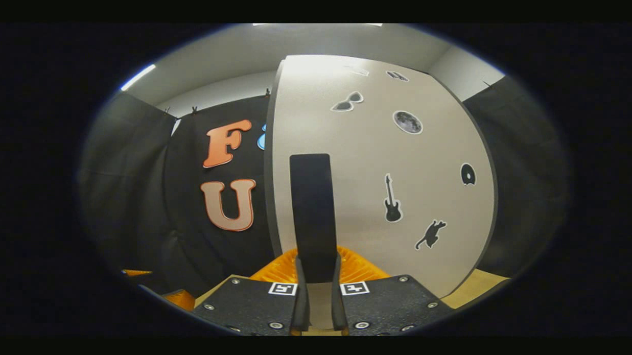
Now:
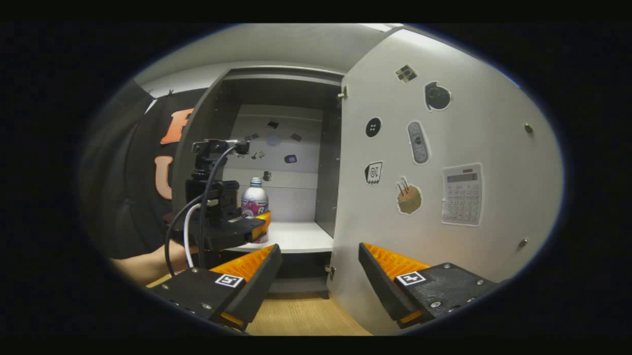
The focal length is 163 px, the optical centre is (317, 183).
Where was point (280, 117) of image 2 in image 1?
hidden
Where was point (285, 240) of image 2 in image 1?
hidden
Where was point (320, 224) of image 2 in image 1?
hidden
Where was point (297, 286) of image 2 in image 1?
hidden
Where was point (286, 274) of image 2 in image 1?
hidden
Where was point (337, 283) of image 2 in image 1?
hidden
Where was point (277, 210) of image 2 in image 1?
hidden
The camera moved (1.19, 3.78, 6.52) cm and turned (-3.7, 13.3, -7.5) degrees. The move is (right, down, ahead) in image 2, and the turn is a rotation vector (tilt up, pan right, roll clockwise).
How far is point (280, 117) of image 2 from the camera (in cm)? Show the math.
In image 1: hidden, so can't triangulate
Depth by eye ≈ 65.6 cm
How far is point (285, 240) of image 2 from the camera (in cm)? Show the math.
In image 1: hidden, so can't triangulate
Depth by eye ≈ 41.6 cm
